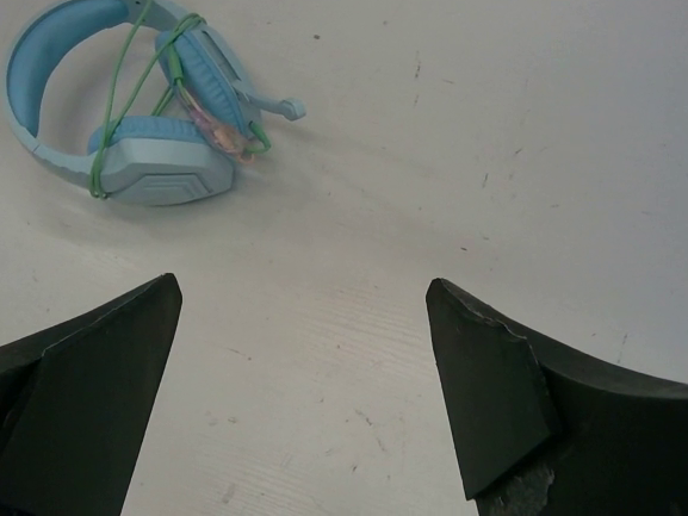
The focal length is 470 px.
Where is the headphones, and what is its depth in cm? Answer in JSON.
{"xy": [150, 161], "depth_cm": 35.0}
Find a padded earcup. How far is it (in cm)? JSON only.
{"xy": [135, 128], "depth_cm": 35.2}
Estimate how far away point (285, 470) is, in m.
0.35
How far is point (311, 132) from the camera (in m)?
0.45
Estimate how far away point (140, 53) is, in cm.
49.1
